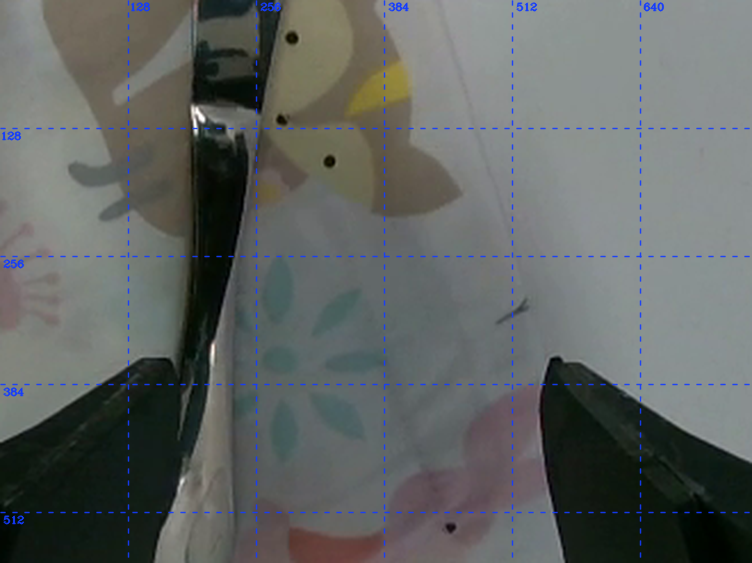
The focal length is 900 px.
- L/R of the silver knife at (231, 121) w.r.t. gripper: left
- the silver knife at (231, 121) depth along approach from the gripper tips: 3cm
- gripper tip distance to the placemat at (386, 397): 3cm
